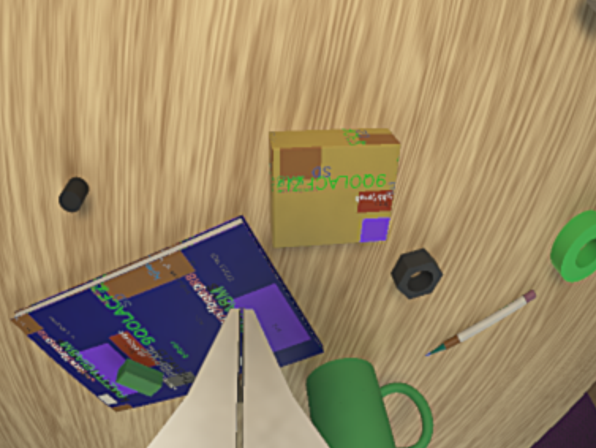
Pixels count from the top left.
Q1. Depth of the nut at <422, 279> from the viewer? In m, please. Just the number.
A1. 0.322

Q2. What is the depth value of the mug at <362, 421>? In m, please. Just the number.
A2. 0.321

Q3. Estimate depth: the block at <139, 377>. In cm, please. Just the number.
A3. 32.4

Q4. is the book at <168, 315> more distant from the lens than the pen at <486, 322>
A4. No

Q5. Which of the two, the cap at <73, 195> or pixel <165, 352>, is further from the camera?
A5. pixel <165, 352>

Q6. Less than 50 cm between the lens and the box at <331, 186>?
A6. Yes

